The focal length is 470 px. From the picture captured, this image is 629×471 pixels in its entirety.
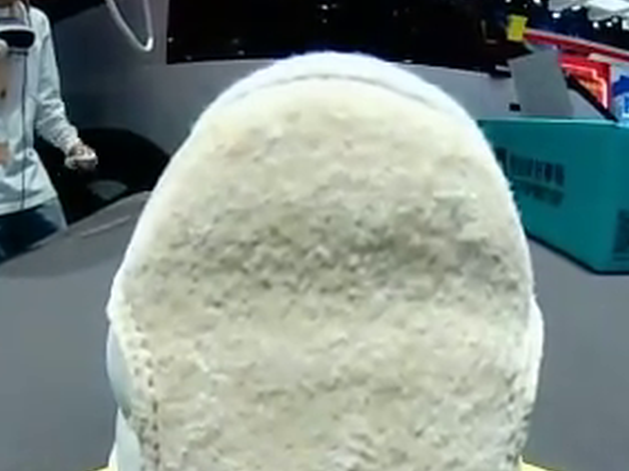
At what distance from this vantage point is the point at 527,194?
53.0cm

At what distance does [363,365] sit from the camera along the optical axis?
58 mm

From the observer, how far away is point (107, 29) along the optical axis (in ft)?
7.866

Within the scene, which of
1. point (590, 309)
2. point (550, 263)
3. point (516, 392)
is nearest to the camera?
point (516, 392)

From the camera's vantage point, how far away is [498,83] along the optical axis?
2542 mm

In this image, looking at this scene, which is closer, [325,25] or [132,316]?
[132,316]

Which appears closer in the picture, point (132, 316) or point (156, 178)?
point (132, 316)

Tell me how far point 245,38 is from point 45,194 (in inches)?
62.41

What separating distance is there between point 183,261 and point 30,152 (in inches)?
60.15

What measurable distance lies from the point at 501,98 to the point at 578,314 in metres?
2.585

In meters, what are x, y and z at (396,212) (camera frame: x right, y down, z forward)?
(0.011, -0.003, 0.060)

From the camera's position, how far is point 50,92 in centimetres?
135.0

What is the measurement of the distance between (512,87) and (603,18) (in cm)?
382.2

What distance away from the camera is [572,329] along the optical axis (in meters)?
0.268

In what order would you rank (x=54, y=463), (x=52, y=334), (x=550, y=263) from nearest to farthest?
(x=54, y=463), (x=52, y=334), (x=550, y=263)

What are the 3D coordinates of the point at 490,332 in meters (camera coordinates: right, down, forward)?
(0.024, 0.013, 0.061)

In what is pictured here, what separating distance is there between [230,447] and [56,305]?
328 mm

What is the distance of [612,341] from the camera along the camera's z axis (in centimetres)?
24.9

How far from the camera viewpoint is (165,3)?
242.6cm

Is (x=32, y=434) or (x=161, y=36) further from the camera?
(x=161, y=36)

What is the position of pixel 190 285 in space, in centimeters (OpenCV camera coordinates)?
(-1.6, 0.6, 6.1)

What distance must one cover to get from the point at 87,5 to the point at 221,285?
10.033 feet

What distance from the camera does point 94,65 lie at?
95.12 inches
